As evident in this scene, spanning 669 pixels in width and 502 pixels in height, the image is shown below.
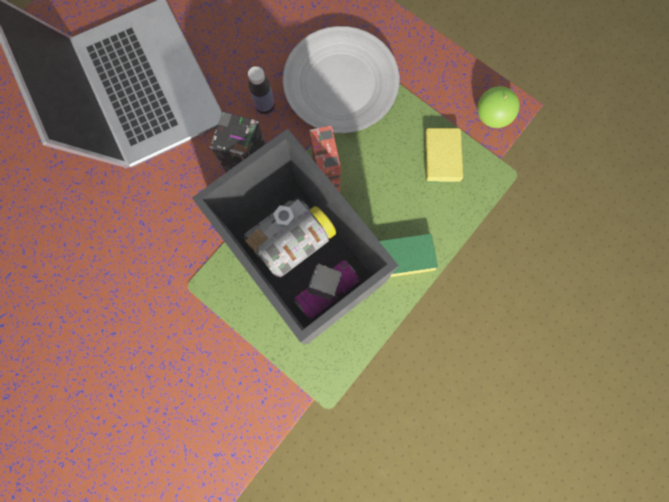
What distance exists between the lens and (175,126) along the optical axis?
1083mm

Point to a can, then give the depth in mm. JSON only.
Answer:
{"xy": [319, 303], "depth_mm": 967}

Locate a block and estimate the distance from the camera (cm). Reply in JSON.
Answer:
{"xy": [256, 239], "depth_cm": 88.7}

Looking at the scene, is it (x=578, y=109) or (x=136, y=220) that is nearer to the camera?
(x=136, y=220)

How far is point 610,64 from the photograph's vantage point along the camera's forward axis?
2.082m

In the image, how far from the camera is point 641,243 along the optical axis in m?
1.935

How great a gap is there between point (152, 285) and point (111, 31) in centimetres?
58.7

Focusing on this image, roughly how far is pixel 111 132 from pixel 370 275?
2.059ft

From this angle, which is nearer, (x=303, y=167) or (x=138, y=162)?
(x=303, y=167)

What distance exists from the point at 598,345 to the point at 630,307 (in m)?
0.198

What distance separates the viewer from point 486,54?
6.857 feet

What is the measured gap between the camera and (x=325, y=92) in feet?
3.625

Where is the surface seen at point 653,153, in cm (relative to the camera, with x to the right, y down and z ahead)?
(127.6, -39.0, 200.6)

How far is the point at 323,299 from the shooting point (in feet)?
3.176

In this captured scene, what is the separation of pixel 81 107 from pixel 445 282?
1353mm

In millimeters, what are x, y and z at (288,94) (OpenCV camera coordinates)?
(-98, -339, 1084)

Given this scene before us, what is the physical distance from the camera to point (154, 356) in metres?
1.002

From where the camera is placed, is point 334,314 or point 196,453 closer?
point 334,314

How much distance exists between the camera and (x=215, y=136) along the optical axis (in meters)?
0.879
